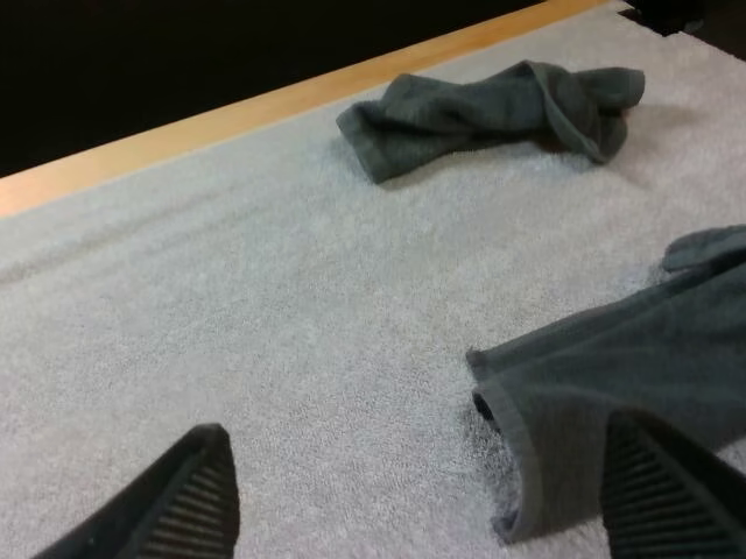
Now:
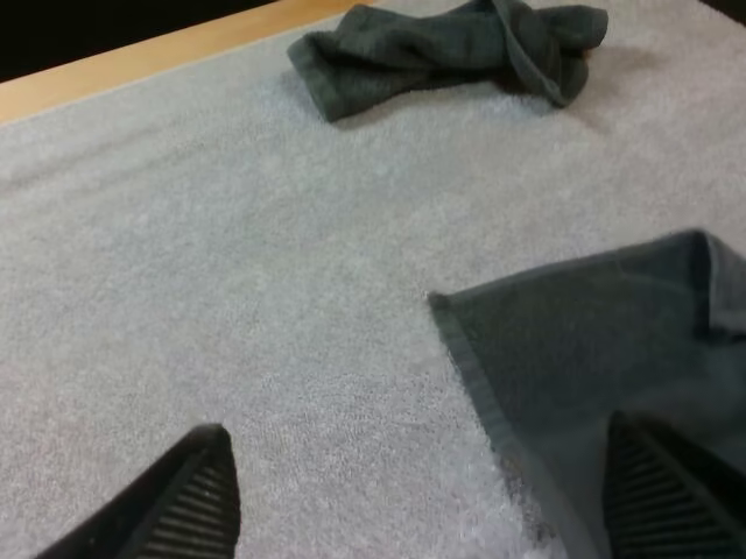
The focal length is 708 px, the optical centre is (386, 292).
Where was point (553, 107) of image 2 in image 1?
[593, 164]
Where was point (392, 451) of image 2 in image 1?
[438, 499]
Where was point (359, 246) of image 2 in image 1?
[405, 299]
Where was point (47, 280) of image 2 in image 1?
[113, 335]
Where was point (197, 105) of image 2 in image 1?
[253, 171]
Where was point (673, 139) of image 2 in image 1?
[714, 192]
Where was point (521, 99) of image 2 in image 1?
[561, 157]
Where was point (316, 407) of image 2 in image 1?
[364, 455]
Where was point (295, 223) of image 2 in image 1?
[343, 278]
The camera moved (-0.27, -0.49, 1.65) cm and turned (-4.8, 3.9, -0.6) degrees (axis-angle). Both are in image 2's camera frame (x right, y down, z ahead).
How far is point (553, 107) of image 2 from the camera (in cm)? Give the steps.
Same point in image 1: (593, 164)
Lens distortion: small
Without the rotation = (593, 164) rotated by (4.8, -3.9, 0.6) degrees = (547, 106)
Shift in x = 547 − 553 = -6 px, too small to triangulate
Estimated depth ≈ 58.8 cm
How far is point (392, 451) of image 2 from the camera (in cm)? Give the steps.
Same point in image 1: (438, 499)
Lens distortion: small
Without the rotation = (438, 499) rotated by (4.8, -3.9, 0.6) degrees = (387, 436)
Shift in y = 436 − 451 = -15 px
Pixels from centre = 436 − 292 = 144 px
Depth = (focal length × move down − pixels from centre × move ahead) / shift = (708 × (-0.49) − 144 × 1.65) / (-15) = (-346.92 − 237.6) / (-15) = -584.52 / (-15) = 39.0 cm
